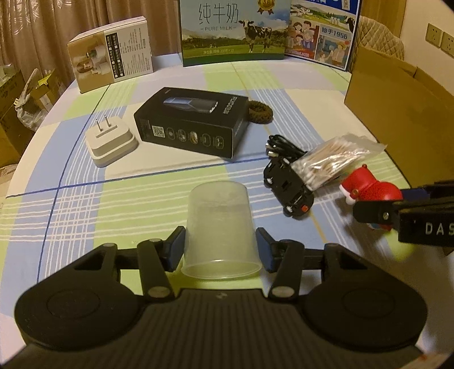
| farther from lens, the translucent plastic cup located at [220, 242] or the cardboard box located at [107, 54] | the cardboard box |
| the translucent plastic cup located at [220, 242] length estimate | 74mm |
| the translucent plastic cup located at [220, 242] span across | 47mm |
